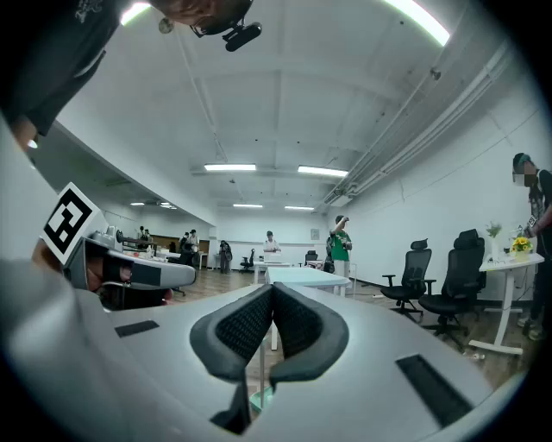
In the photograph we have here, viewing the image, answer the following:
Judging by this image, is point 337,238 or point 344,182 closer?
point 337,238

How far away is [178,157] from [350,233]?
20.563 ft

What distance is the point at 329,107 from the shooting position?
6.653ft

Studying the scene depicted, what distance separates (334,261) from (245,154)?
348.4 cm

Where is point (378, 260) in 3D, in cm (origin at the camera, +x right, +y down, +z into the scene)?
(291.7, 114.0, 298.3)

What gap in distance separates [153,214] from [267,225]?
609.5 cm

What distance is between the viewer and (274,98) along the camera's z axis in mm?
1962

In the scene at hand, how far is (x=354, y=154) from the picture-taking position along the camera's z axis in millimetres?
3111

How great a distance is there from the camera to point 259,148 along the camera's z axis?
324.6 cm

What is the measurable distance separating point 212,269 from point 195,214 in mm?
2794

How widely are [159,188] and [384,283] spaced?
6.246m

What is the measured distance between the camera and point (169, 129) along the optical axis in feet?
7.421

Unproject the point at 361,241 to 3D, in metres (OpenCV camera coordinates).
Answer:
(2.894, 0.716, 3.785)

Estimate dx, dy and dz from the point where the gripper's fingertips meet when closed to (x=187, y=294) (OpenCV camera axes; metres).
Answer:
(-1.777, 1.503, 2.072)

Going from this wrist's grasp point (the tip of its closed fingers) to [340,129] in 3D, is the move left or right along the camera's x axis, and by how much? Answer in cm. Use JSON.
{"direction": "right", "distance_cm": 155.0}

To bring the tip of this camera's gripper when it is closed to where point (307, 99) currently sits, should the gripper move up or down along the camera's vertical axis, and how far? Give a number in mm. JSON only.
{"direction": "up", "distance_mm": 2364}

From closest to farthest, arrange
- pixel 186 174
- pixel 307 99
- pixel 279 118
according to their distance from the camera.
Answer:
pixel 307 99
pixel 279 118
pixel 186 174

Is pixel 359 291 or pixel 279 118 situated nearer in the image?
pixel 279 118

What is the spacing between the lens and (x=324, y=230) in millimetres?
6385

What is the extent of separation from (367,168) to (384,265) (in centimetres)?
274.5

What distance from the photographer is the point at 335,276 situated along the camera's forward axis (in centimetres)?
134.6

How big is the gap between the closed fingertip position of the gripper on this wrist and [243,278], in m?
4.919

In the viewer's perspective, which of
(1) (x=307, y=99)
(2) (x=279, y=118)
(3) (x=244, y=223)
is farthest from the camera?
(3) (x=244, y=223)

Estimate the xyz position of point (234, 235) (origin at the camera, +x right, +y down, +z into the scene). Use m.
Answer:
(-1.916, 0.756, 6.090)

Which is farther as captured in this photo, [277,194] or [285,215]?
[285,215]

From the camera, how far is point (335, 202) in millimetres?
4619

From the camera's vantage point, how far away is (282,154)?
340.9 cm
